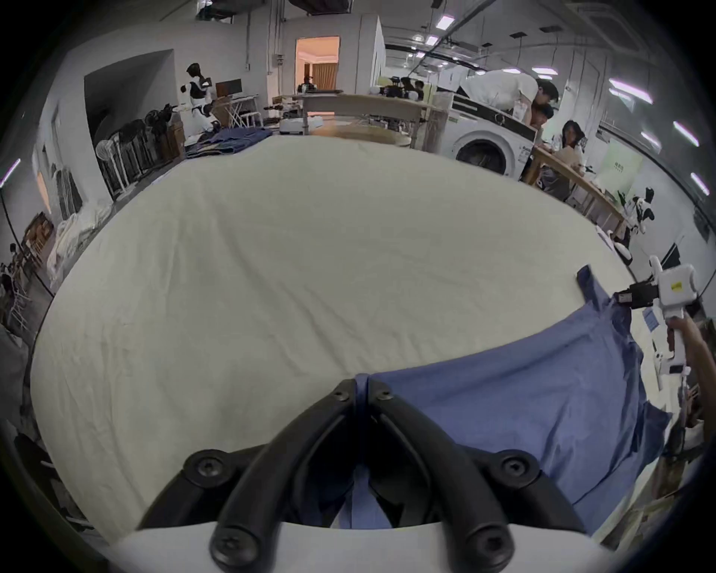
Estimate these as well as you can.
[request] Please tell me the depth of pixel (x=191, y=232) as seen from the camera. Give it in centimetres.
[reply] About 25.2 cm.
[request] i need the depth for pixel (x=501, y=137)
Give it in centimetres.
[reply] About 82.5 cm.
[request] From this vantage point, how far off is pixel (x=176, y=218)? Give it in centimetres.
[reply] About 27.6 cm.
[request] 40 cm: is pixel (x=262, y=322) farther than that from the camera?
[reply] No.
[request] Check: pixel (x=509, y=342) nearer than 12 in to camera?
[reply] Yes.
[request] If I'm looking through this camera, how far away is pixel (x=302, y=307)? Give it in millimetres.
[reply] About 197 mm.
